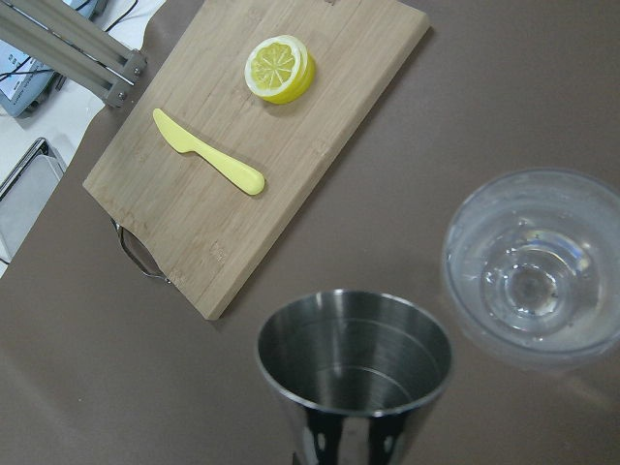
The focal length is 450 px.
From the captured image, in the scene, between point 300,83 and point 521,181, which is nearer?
point 521,181

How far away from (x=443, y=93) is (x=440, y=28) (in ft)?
0.202

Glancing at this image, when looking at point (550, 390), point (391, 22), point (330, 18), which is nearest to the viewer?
point (550, 390)

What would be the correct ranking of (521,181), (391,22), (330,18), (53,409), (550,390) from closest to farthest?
(521,181) < (550,390) < (391,22) < (330,18) < (53,409)

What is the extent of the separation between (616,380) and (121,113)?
535 mm

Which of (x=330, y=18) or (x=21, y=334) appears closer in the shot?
(x=330, y=18)

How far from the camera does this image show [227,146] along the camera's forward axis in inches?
17.20

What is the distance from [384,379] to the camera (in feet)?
0.584

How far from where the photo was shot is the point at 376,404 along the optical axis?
179mm

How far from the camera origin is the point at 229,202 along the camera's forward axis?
16.65 inches

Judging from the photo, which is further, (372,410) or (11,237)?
(11,237)

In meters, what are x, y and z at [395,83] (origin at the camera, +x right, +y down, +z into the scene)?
(0.075, -0.133, 0.396)

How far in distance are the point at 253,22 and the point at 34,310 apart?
16.15 inches

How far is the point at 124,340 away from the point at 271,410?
18.2 cm

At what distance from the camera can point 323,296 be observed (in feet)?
0.588

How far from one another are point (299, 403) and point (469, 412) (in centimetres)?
23.1

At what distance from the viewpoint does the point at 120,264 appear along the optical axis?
0.486 metres

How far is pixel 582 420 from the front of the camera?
293mm

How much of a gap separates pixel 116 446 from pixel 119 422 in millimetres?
22

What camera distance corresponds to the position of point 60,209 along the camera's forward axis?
0.543m

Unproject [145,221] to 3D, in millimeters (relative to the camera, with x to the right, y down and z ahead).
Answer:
(-169, -14, 461)

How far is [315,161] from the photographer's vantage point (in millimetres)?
395

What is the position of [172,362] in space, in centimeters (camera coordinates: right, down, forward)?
(-13.2, 12.3, 43.3)
